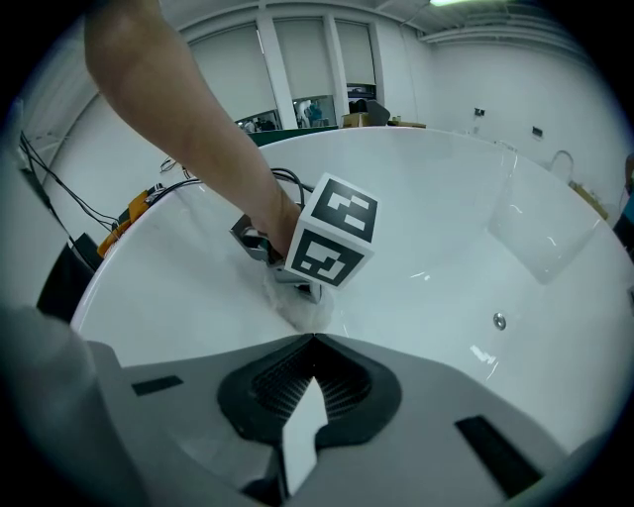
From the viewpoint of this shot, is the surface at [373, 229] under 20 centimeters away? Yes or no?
yes

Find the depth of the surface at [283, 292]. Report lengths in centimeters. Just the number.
22.5

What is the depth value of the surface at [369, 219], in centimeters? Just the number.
11.2

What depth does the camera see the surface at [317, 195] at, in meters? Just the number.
0.109

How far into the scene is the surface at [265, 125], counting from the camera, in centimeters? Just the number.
182.3

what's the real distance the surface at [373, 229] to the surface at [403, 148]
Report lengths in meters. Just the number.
0.264

